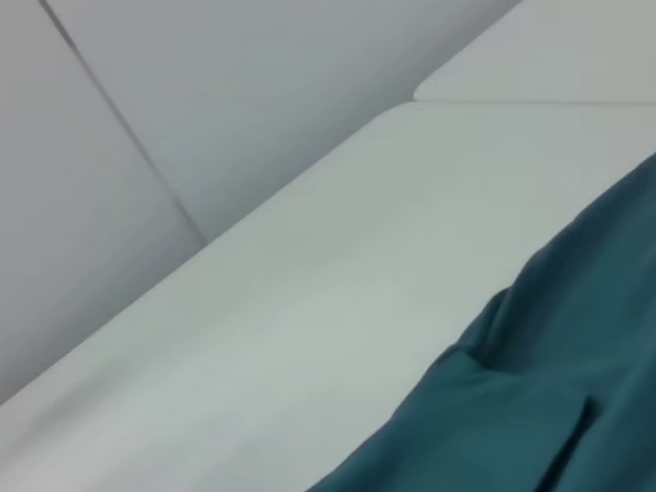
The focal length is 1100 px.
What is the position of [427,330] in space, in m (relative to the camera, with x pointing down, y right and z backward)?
(0.047, 0.054, -0.605)

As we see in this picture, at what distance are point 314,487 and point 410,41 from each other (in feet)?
1.995

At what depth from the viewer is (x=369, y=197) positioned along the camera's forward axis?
0.816 metres

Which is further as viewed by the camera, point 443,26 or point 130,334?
point 443,26

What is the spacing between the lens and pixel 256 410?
0.634m

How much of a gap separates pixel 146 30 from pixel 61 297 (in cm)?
23.5

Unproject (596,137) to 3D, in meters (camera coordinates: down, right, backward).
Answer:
(-0.067, 0.166, -0.693)

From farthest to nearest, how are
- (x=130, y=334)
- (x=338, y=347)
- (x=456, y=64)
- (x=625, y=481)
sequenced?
(x=456, y=64)
(x=130, y=334)
(x=338, y=347)
(x=625, y=481)

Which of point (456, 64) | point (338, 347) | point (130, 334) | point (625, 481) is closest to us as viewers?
point (625, 481)

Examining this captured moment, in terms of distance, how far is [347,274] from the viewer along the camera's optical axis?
722 millimetres

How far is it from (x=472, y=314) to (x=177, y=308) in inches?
12.19

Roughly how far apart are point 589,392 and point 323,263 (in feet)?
1.072

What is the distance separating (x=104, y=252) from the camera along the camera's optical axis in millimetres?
938

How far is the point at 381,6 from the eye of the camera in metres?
0.999

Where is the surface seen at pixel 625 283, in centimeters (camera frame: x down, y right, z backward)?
(1.8, 13.9, -52.2)

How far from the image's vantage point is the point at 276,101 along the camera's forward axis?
976 millimetres

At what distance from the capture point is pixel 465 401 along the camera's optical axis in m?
0.486

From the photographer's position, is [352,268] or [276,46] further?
[276,46]

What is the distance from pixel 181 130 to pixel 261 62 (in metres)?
0.092

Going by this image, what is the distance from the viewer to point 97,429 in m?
0.729

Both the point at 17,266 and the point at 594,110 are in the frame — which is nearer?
the point at 594,110

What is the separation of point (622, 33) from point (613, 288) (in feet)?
1.130

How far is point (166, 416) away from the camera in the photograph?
68.9 centimetres
